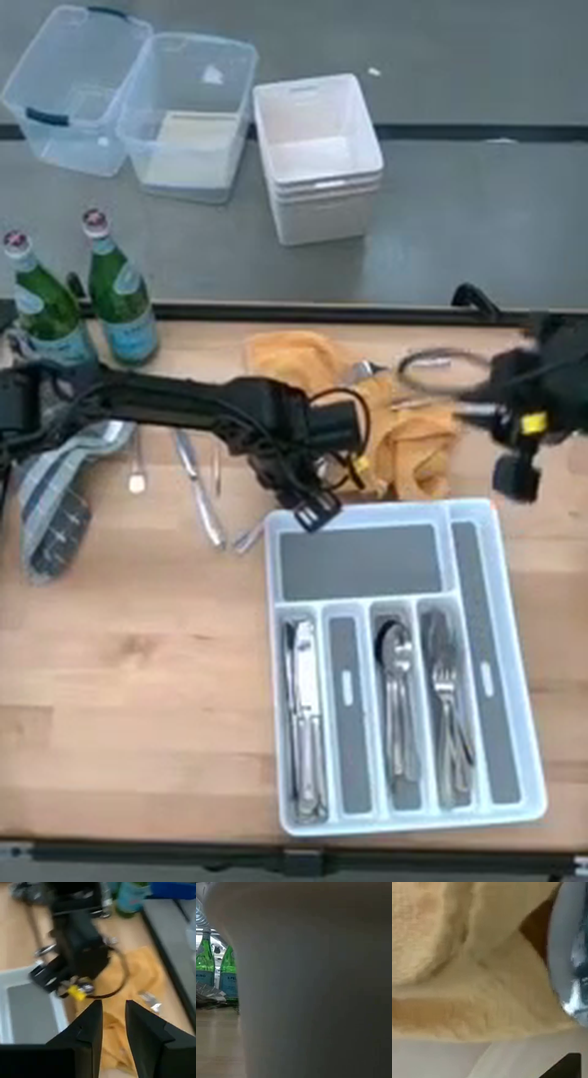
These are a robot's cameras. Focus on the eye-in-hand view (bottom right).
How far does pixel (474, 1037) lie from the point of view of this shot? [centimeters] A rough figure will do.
12 cm
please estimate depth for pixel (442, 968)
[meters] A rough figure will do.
0.09 m
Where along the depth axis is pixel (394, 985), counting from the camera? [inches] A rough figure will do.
4 in
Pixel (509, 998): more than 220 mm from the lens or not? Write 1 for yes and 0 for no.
0
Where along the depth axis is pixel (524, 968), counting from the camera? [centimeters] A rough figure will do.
10 cm
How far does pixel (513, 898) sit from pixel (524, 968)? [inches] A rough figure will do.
1 in
